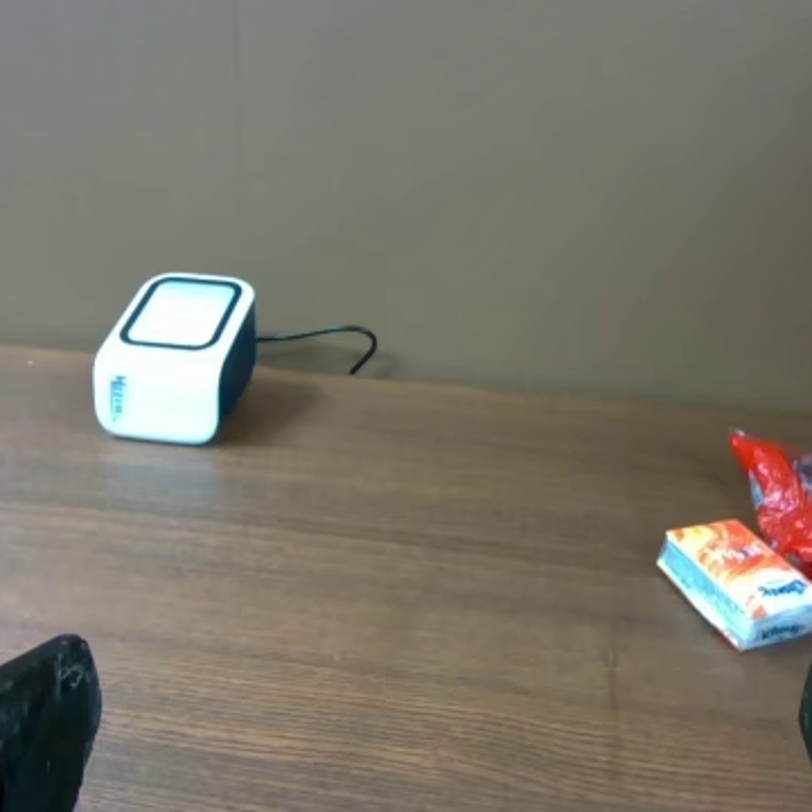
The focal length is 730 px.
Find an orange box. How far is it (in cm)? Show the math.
Pixel: (736, 578)
Endpoints: (708, 620), (767, 549)
Size in pixels = √((767 − 708)² + (620 − 549)²) = 92 px
True size ≈ 5.0 cm
Depth = focal length × true size / size in pixels = 730 × 5.0 / 92 = 39.7 cm
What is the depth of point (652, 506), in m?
0.478
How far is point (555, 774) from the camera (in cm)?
29.2
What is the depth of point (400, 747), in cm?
30.0
